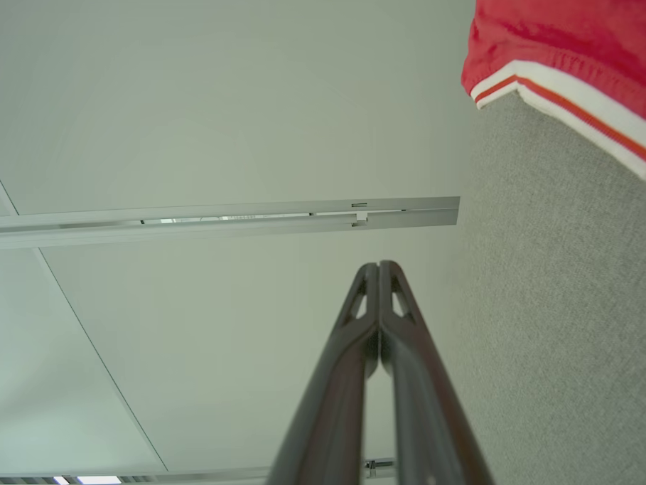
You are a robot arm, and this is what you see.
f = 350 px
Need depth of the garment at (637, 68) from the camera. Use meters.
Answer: I'd estimate 0.100m.
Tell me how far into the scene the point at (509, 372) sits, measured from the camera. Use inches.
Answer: The depth is 10.7in.
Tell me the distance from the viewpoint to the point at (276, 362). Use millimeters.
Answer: Somewhere near 1059mm.
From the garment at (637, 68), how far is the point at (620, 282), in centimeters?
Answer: Roughly 10.2cm.
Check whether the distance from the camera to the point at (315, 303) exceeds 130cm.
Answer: no
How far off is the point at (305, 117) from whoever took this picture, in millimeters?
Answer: It's 708mm away.
